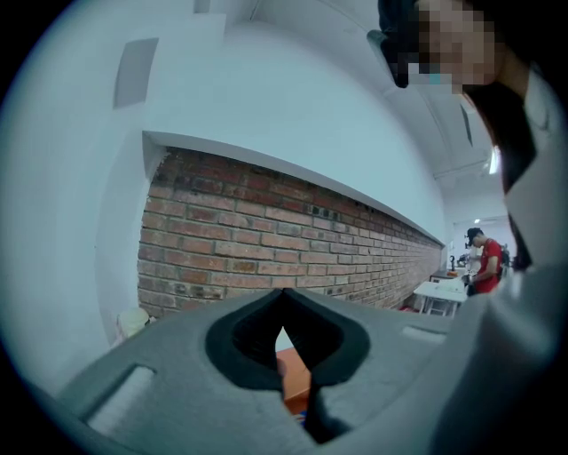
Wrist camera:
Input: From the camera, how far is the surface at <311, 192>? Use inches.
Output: 26.1in
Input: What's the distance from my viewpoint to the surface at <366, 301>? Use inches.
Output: 31.9in
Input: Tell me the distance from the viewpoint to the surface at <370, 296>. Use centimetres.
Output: 83.0cm
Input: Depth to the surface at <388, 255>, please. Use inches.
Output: 37.4in
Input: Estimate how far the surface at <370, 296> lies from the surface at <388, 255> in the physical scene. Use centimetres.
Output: 38.1cm
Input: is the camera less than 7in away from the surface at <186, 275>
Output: no
